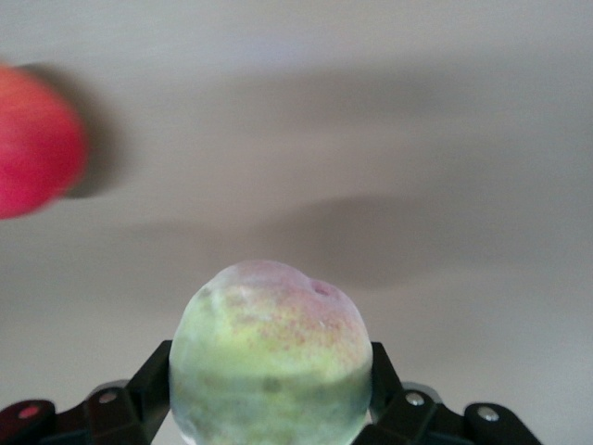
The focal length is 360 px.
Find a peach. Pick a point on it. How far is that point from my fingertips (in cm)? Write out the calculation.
Where the fingertips would meet: pixel (275, 354), depth ≈ 16.4 cm
Peach: pixel (271, 359), depth ≈ 11.3 cm
Forward = object depth − fingertip depth = 11.3 − 16.4 = -5.1 cm
Right of the fingertips ≈ 0.2 cm
Down from the fingertips ≈ -1.7 cm
Distance = √(forward² + right² + down²) = √((-5.1)² + 0.2² + (-1.7)²) = 5.4 cm
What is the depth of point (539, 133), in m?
0.23
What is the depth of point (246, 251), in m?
0.26
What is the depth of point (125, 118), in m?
0.22
